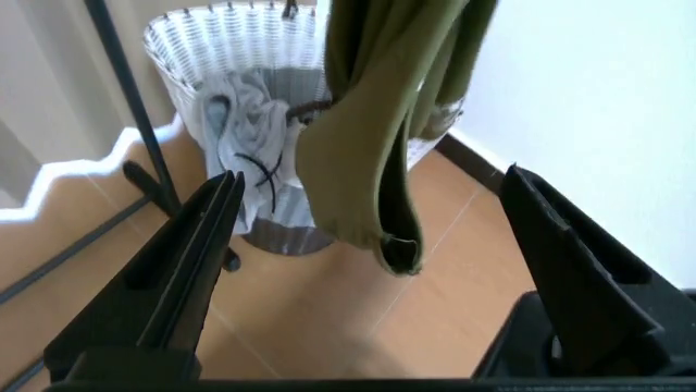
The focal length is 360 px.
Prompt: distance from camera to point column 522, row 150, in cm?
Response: 102.6 cm.

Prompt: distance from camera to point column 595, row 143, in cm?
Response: 88.8 cm.

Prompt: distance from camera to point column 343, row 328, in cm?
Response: 80.3 cm.

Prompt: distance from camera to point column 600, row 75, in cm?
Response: 80.7 cm.

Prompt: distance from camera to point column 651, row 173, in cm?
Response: 84.0 cm.

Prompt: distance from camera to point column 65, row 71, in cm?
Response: 69.0 cm.

